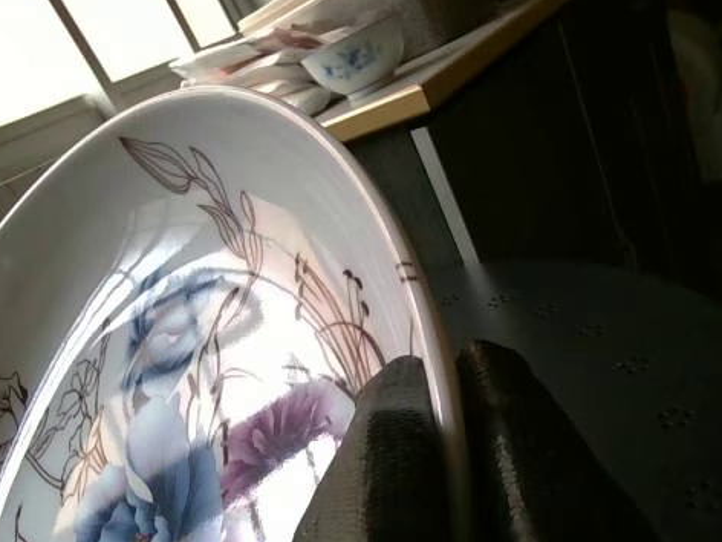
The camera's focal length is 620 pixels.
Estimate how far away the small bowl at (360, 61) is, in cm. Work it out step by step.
Real size ≈ 9.7 cm
Edges: (318, 82), (403, 40)
Apparent size = √((403 − 318)² + (82 − 40)²) = 95 px
Distance from the camera = focal length × real size ÷ apparent size = 620 × 9.7 ÷ 95 = 63.3 cm
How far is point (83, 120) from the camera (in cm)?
80.9
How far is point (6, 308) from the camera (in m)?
0.184
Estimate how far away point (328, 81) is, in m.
0.642
